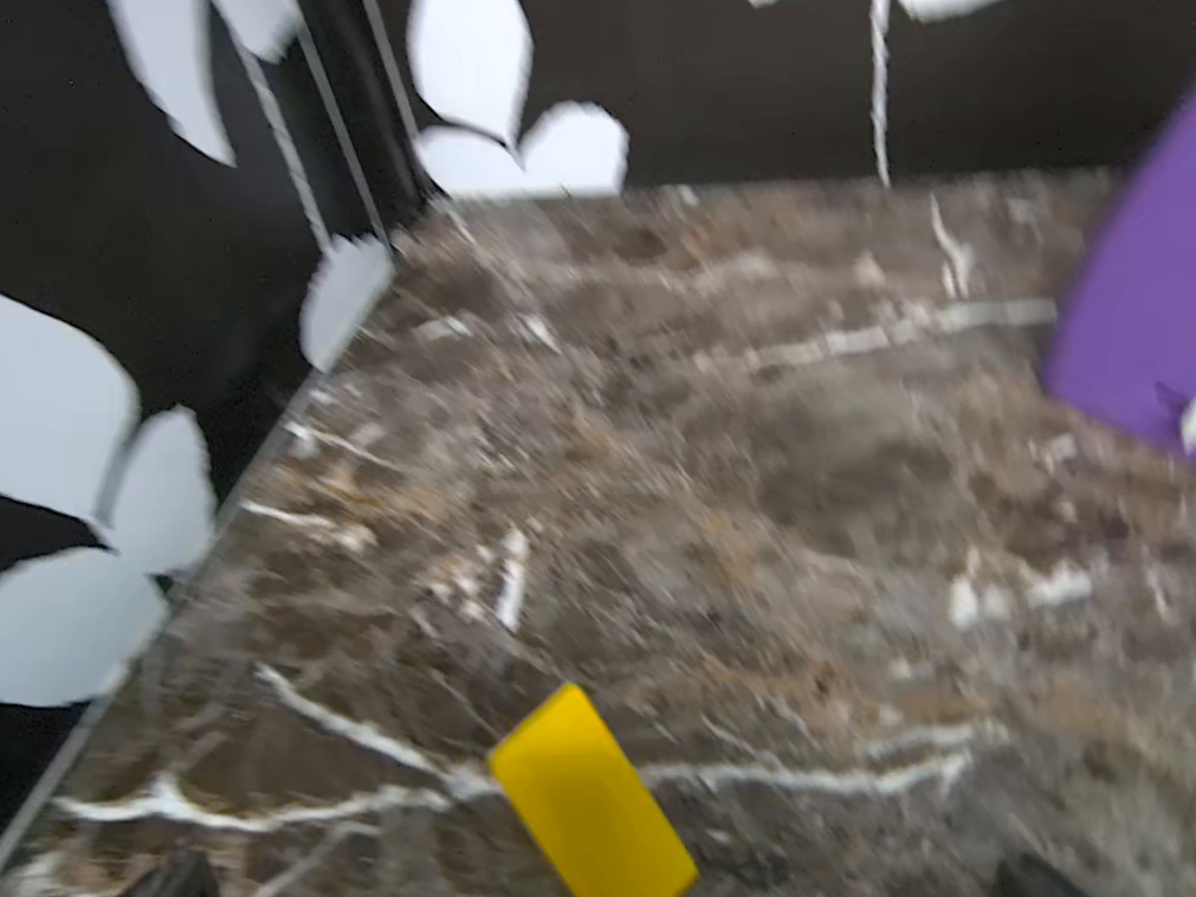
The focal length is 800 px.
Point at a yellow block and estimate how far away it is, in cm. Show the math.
Position in the image: (603, 833)
Edges: (544, 852), (644, 787)
Size in pixels = √((644 − 544)² + (852 − 787)²) = 119 px
Real size ≈ 2.9 cm
Depth = focal length × real size / size in pixels = 800 × 2.9 / 119 = 19.5 cm
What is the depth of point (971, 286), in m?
0.35
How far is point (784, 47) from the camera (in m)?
0.41
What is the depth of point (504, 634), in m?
0.27
